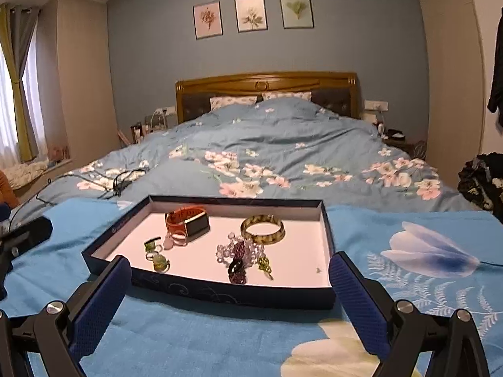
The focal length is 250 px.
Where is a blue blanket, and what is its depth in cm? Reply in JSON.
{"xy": [172, 361], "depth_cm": 16.6}
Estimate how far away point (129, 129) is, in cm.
282.8
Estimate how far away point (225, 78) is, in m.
2.224
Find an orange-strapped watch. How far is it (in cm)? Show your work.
Position in the image: (190, 221)
Opposite edges: (167, 230), (208, 215)
Size in the image = √((208 − 167)² + (230 − 215)²) = 44 px
Real size ≈ 6.3 cm
Distance = focal length × real size / size in the image = 250 × 6.3 / 44 = 35.8 cm
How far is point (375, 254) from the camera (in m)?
0.262
